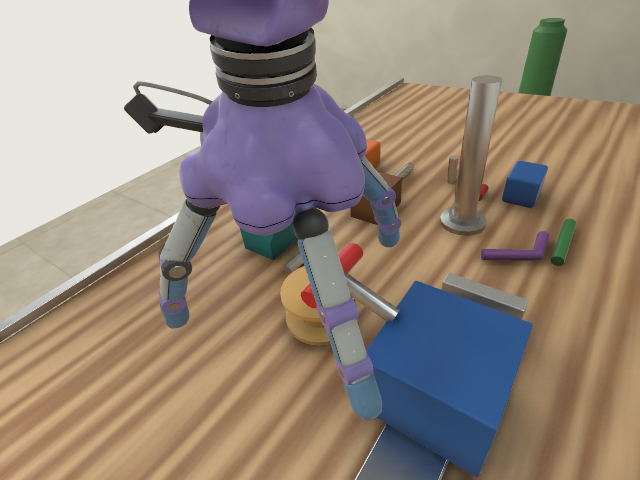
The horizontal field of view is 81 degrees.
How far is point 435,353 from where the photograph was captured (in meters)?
0.313

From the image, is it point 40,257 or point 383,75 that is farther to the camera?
point 383,75

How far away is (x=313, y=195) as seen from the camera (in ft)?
0.783

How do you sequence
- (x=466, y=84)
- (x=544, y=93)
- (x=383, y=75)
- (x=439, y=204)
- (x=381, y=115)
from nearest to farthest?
(x=439, y=204)
(x=381, y=115)
(x=544, y=93)
(x=466, y=84)
(x=383, y=75)

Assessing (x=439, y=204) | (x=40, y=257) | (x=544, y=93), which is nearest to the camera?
(x=439, y=204)

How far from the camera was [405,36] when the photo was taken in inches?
109.57

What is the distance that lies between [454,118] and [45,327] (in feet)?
3.077

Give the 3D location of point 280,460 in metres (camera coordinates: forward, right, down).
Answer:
(0.348, -0.036, 0.203)

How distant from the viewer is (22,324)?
0.509 m

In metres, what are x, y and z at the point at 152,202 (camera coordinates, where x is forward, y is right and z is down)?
(2.386, -1.057, -0.237)

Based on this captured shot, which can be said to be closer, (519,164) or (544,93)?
(519,164)

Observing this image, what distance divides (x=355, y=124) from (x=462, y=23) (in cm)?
279.2

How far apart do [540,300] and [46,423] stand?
0.577 meters

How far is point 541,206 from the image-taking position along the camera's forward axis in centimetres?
62.3

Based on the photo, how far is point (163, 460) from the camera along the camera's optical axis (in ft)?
1.172

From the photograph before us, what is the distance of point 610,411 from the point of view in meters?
0.356

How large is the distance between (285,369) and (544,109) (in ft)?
3.039

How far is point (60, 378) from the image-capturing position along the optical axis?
44.1cm

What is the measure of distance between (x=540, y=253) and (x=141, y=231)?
6.831ft

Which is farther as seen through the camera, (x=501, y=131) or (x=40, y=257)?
(x=40, y=257)

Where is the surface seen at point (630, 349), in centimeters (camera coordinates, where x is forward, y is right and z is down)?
(40.4, 33.2, 11.7)

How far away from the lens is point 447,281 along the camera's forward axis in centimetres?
44.6

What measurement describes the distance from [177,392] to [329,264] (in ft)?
0.916
